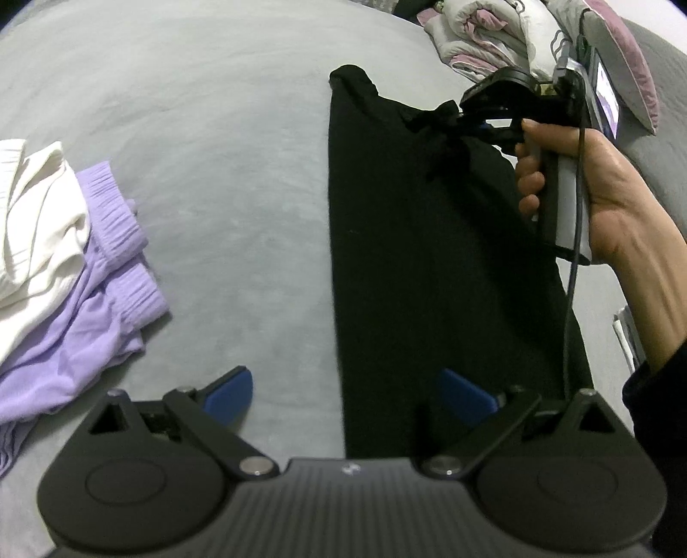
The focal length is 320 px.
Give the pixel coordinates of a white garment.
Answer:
(34, 206)

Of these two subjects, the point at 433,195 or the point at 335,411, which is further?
the point at 433,195

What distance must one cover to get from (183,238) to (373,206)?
0.146 metres

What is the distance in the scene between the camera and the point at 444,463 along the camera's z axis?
63 millimetres

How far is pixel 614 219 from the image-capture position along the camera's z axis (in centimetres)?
16.6

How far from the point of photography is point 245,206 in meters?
0.211

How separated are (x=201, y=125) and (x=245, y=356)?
21.3 cm

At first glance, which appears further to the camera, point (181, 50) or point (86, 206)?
point (181, 50)

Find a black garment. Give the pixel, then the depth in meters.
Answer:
[429,266], 0.241 meters

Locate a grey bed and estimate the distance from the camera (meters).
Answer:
(240, 180), 0.221 meters

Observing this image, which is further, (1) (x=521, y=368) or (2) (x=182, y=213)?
(1) (x=521, y=368)

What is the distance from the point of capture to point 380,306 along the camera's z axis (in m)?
0.208

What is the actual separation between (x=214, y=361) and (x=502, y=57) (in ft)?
3.254

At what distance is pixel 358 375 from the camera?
0.181m

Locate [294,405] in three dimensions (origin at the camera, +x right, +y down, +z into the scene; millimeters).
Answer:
(-30, 56, 163)

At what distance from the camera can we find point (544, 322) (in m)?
0.271

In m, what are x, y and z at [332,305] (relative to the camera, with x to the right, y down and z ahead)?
(-0.012, 0.004, 0.200)

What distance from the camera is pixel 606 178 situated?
16.2 cm

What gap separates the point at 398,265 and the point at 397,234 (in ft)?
0.097

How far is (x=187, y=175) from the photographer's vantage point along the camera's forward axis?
0.205m
